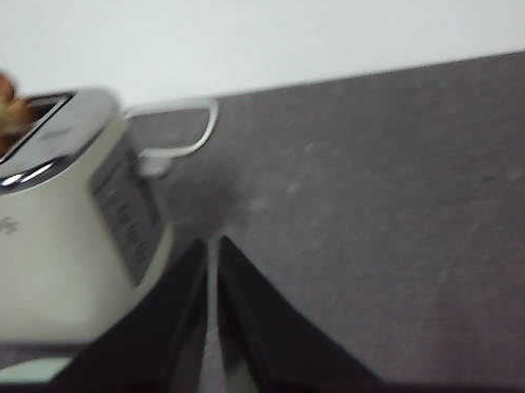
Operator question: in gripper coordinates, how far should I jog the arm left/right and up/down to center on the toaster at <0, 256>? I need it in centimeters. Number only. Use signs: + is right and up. [-14.8, -12.9]
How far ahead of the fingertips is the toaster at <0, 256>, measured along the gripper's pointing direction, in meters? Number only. 0.181
